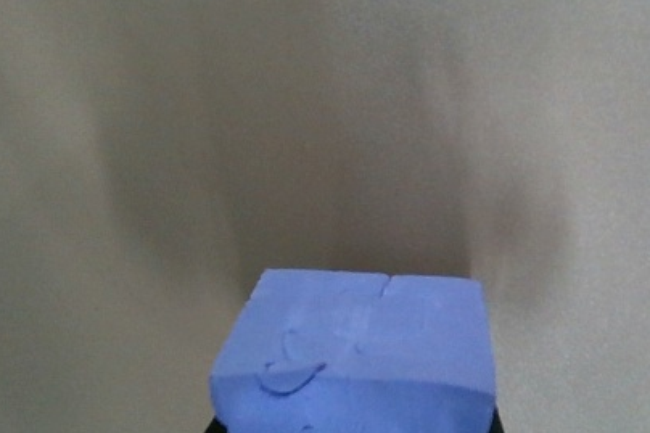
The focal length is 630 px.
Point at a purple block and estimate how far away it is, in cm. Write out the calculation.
Location: (354, 380)
Opposite edges: (229, 430), (486, 430)
Apparent span = 486 - 229 = 257 px
Actual span ≈ 5.2 cm
Depth = focal length × actual span / apparent span = 630 × 5.2 / 257 = 12.7 cm
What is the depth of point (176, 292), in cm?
22.5
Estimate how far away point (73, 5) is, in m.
0.213
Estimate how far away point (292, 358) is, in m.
0.127
